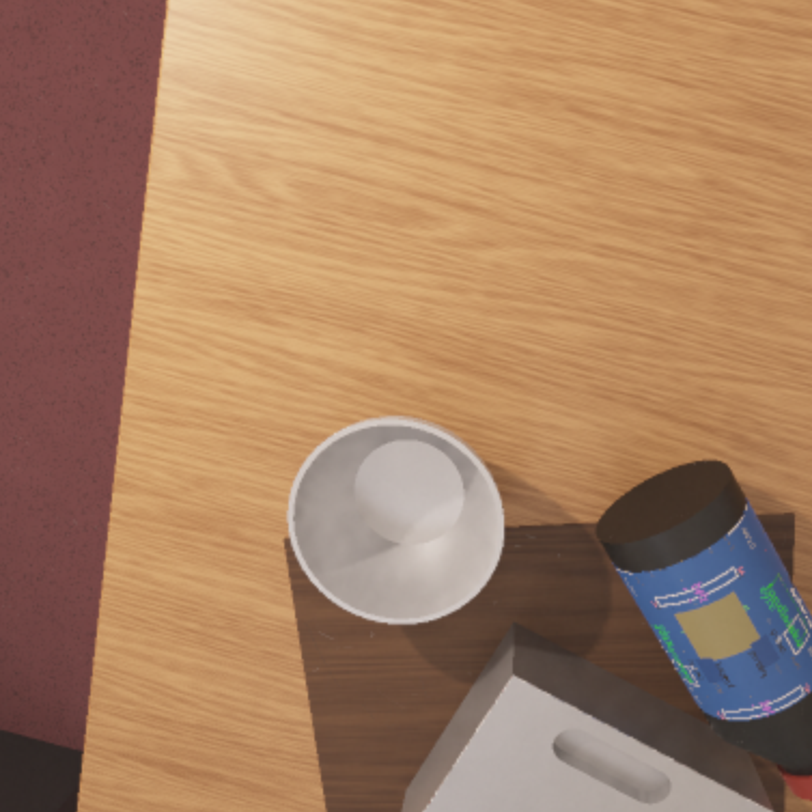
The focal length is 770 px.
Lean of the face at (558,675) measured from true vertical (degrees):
0
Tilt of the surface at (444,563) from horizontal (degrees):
60
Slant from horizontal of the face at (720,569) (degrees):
14
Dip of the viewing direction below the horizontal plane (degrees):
75
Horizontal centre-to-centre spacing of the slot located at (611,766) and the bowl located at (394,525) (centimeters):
15.1
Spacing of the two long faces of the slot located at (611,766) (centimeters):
1.9
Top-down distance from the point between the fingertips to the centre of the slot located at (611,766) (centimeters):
17.6
